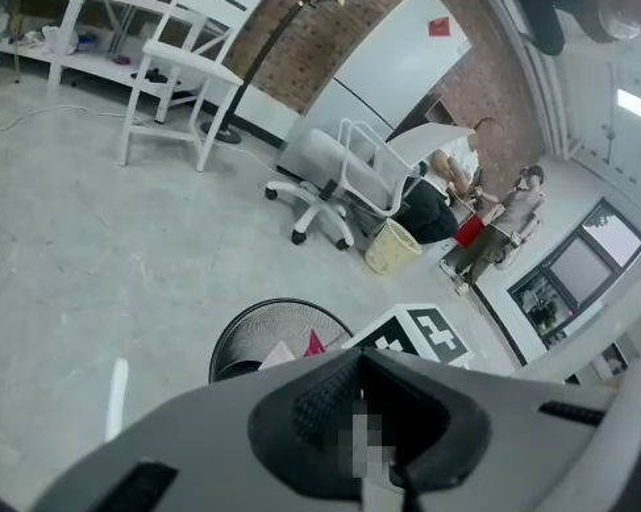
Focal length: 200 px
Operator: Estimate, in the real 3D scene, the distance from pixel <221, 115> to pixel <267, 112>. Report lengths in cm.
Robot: 97.6cm.
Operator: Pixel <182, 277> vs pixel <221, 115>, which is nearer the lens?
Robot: Pixel <182, 277>.
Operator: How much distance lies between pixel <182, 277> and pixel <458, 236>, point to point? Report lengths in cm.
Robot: 241.6cm.
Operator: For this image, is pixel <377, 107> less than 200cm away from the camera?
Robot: Yes.
